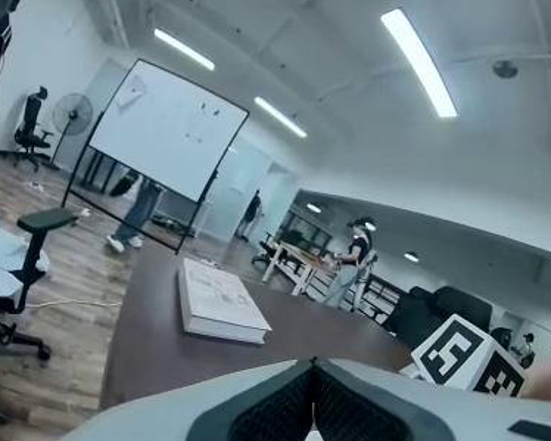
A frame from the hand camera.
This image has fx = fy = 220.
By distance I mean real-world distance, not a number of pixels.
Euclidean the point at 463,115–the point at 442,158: 0.73 m
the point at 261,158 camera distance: 5.01 m
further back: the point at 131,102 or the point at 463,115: the point at 463,115
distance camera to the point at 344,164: 4.86 m
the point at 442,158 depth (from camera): 2.88 m
